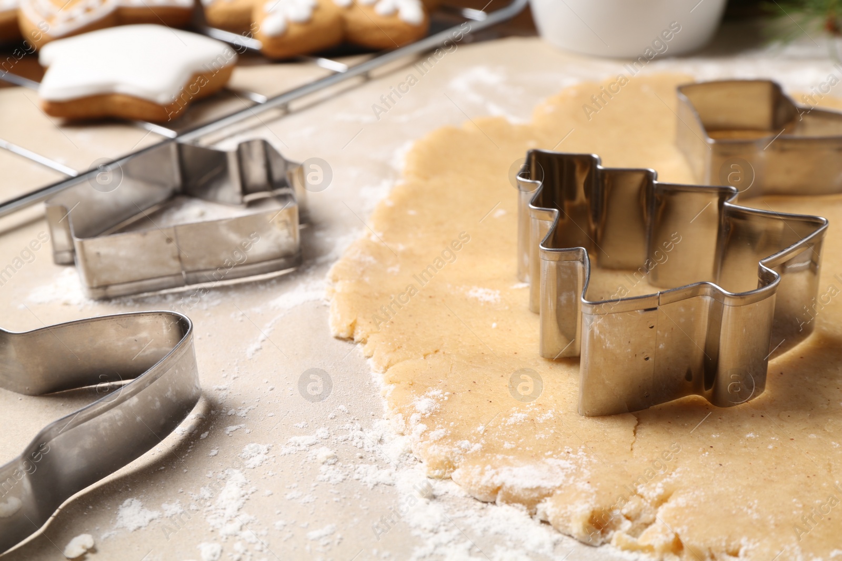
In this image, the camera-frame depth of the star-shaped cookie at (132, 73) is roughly 42.3 cm.
